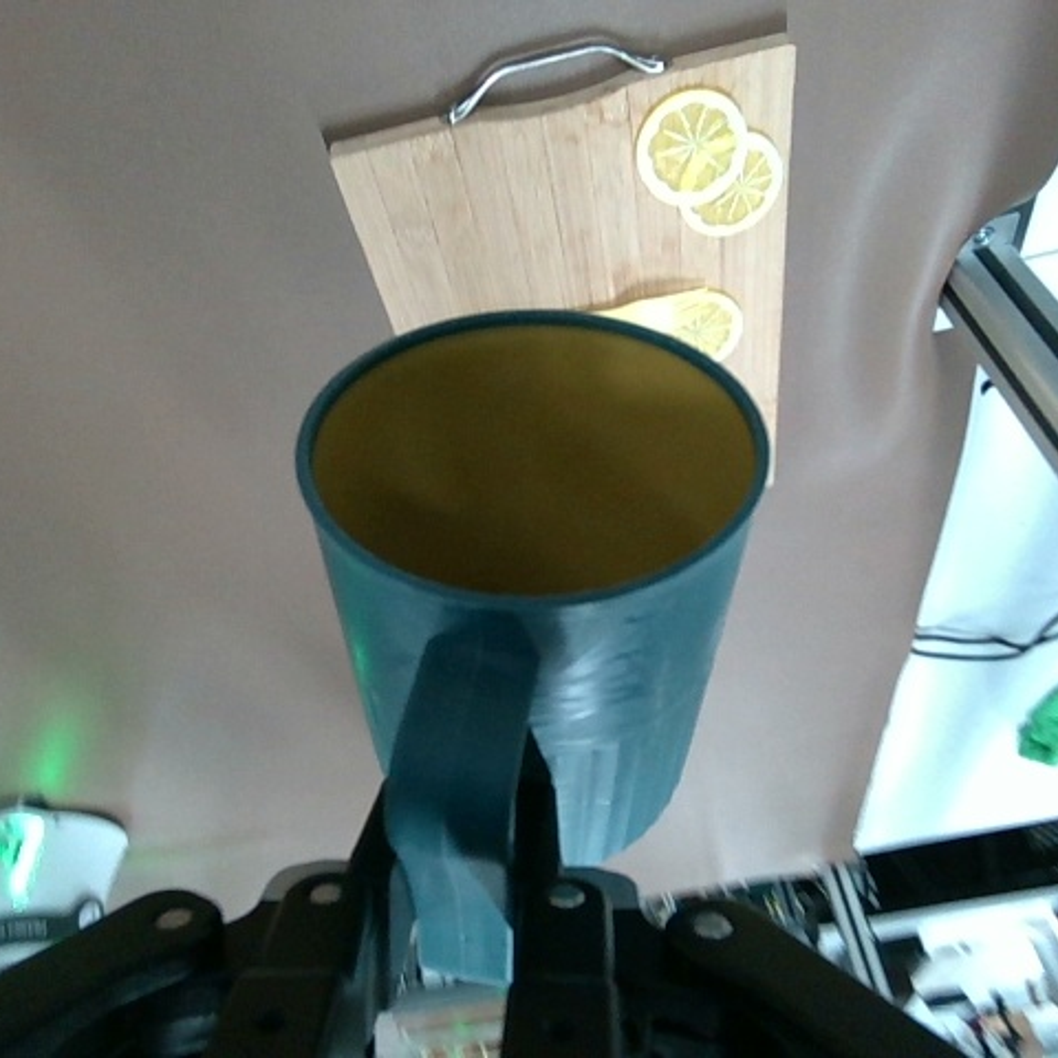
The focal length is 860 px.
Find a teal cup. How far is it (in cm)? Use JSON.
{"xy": [530, 486], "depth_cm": 18.0}
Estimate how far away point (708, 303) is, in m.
0.52
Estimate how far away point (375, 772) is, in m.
1.00
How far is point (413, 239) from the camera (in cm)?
47.1
